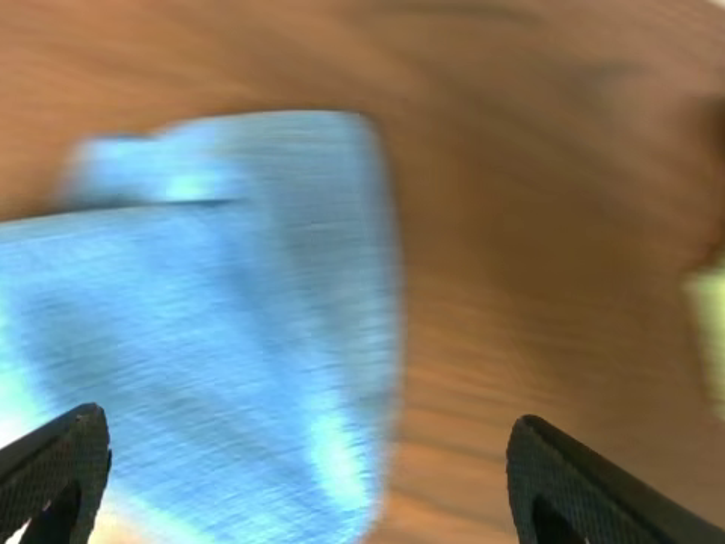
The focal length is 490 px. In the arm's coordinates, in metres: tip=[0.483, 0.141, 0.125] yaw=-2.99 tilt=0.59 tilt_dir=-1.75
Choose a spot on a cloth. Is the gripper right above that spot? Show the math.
Cloth: pixel (160, 302)
Where the gripper would land: (246, 381)
Gap right in the picture ≈ -0.039 m
Gap up in the picture ≈ 0.034 m
Picture right, in the arm's axes = (cos(yaw), sin(yaw)) = (cos(-2.99), sin(-2.99)) = (-0.989, -0.151)
Picture up, in the arm's axes = (-sin(yaw), cos(yaw)) = (0.151, -0.989)
Move = gap right · picture right + gap up · picture up = -0.039 · (-0.989, -0.151) + 0.034 · (0.151, -0.989) = (0.044, -0.028) m
New position = tip + move = (0.483, 0.141) + (0.044, -0.028) = (0.527, 0.113) m
Distance to move = √(0.044² + (-0.028)²) = 0.052 m
Lined up (within 0.02 m)? 0.052 ≥ 0.02, so no
